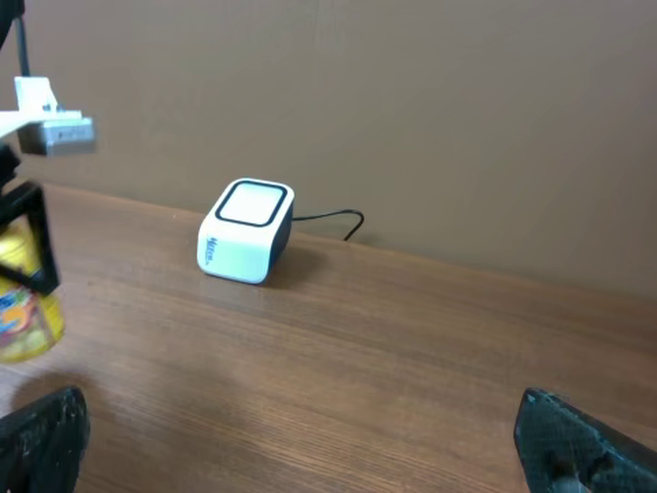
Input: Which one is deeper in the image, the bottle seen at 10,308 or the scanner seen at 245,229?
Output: scanner
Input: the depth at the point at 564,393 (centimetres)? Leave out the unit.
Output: 40.0
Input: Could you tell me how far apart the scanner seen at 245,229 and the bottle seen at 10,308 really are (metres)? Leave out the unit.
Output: 0.255
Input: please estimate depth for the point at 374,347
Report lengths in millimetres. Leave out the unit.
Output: 430
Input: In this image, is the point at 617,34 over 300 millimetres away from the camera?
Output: yes
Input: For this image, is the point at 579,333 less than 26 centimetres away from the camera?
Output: no
